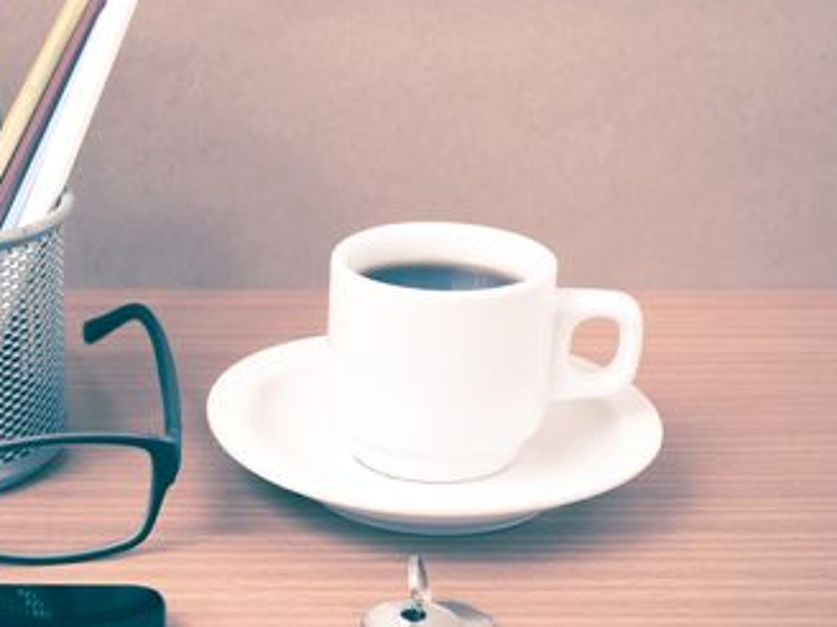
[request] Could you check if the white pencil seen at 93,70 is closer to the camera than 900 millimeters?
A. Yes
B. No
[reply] A
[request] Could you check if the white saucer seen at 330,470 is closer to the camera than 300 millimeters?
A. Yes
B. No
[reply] B
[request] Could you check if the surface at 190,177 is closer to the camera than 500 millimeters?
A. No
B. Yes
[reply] A
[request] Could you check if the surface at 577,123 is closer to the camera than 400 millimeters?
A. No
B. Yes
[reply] A
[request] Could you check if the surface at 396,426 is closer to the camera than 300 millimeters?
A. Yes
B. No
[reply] B
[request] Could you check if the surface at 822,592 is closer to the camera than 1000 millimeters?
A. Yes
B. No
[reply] A
